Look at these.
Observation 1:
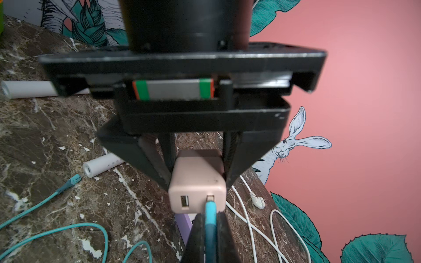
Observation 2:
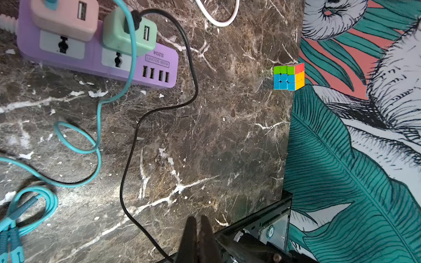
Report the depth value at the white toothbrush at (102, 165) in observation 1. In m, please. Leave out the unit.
0.241
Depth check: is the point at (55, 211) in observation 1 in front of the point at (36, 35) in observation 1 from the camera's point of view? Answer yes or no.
yes
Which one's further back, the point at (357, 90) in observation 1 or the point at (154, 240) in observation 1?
point at (357, 90) in observation 1
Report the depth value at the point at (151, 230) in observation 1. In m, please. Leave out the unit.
0.252
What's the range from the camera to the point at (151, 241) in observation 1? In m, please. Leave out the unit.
0.243
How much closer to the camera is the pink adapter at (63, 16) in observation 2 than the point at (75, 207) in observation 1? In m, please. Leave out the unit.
0.089
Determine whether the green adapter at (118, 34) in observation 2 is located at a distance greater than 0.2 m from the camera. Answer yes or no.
no
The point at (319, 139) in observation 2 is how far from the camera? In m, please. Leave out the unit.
0.609
